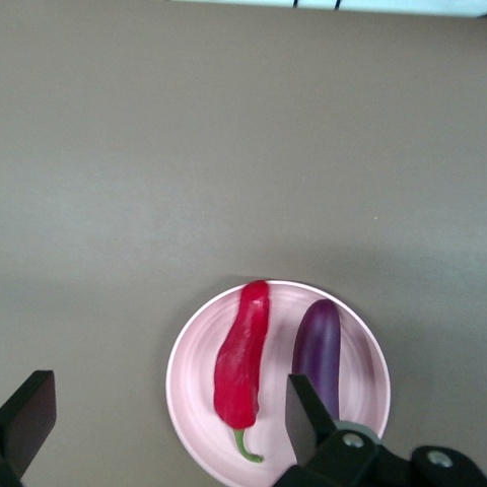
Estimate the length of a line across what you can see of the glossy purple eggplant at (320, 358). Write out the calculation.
Physical size ≈ 3.7 cm
Endpoints: (293, 357), (339, 359)
Apparent size = √((339 - 293)² + (359 - 357)²) = 46 px
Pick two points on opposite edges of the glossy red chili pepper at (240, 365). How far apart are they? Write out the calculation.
Physical size ≈ 15.3 cm
Endpoints: (237, 444), (244, 287)
Apparent size = √((244 - 237)² + (444 - 287)²) = 157 px
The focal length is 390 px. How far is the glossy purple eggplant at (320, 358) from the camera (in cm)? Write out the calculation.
Distance = focal length × physical size / apparent size = 390 × 3.7 / 46 = 31.4 cm
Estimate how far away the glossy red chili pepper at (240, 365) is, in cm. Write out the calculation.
Distance = focal length × physical size / apparent size = 390 × 15.3 / 157 = 38.0 cm
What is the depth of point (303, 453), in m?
0.122
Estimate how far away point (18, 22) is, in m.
0.404
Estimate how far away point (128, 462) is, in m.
0.397
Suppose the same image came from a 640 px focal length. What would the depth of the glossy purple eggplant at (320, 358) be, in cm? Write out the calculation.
Distance = focal length × physical size / apparent size = 640 × 3.7 / 46 = 51.5 cm
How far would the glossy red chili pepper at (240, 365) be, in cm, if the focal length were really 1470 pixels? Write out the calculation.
Distance = focal length × physical size / apparent size = 1470 × 15.3 / 157 = 143.3 cm
